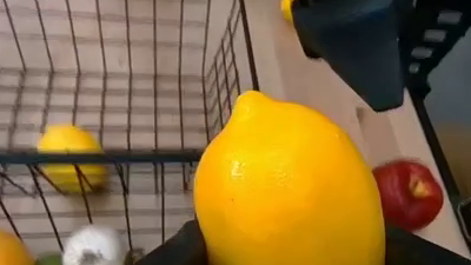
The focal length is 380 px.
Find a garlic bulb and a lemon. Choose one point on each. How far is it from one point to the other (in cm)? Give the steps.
Garlic bulb: at (94, 252), depth ≈ 28.9 cm
Lemon: at (285, 192), depth ≈ 8.2 cm
Offset in the image plane ≈ 14.1 cm
Depth offset = 28.9 - 8.2 = 20.7 cm
Total distance = sqrt(offset in the image plane^2 + depth offset^2) = sqrt(14.1^2 + 20.7^2) = 25.0 cm
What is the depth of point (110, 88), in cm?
44.4
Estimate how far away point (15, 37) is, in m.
0.427
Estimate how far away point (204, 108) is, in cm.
45.6
